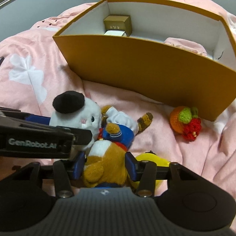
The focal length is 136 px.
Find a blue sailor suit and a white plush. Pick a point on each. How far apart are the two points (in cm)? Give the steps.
Blue sailor suit: at (125, 137), depth ~ 17.0 cm
White plush: at (86, 116), depth ~ 15.6 cm
Gap across the image ~ 5.4 cm
Depth gap = 17.0 - 15.6 = 1.4 cm
Total distance = sqrt(gap across the image**2 + depth gap**2) = sqrt(5.4**2 + 1.4**2) = 5.6 cm
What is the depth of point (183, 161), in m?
0.162
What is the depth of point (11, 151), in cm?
7.1
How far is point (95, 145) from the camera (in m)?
0.144
